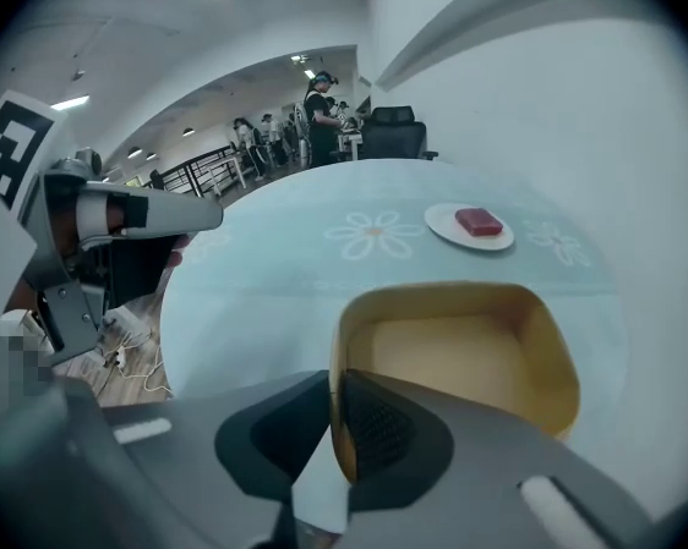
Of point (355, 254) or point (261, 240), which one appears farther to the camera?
point (261, 240)

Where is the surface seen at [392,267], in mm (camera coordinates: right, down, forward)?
(62, -10, 233)

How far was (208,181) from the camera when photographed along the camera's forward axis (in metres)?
2.86

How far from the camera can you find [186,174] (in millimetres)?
2385

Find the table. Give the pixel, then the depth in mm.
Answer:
[269, 269], 257 mm

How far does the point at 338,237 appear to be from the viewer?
29.5 cm

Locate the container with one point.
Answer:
[452, 355]

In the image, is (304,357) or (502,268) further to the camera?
(502,268)

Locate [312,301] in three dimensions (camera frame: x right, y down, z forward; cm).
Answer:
(-3.6, 3.1, 20.7)

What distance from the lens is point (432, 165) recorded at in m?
0.60

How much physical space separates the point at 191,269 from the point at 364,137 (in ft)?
5.14

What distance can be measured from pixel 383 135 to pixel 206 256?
4.999ft

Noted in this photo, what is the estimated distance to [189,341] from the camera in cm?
17.9

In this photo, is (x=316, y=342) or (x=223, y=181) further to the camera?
(x=223, y=181)

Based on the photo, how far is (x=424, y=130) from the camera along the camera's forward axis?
3.703ft

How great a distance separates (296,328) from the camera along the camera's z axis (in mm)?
183

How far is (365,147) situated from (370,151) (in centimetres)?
5.2

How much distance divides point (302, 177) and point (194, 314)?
56.5 cm

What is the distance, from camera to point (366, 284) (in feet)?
0.71
